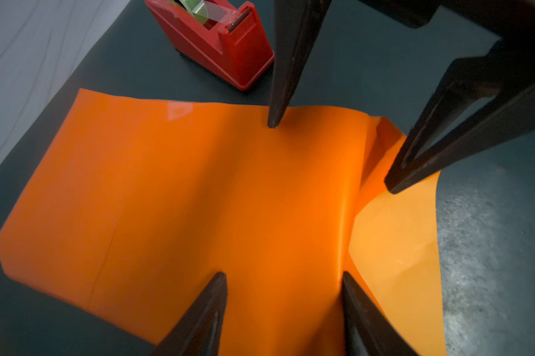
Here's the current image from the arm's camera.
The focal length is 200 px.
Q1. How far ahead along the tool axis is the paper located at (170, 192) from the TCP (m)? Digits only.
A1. 0.046

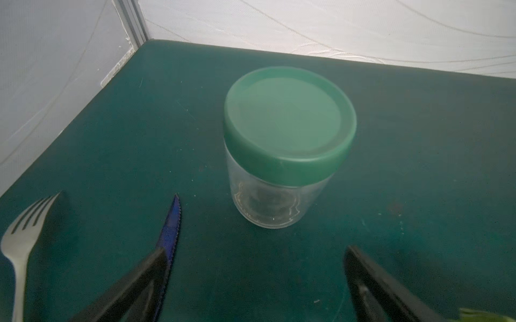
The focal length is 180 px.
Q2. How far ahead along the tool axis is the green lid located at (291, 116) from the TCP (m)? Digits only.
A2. 0.022

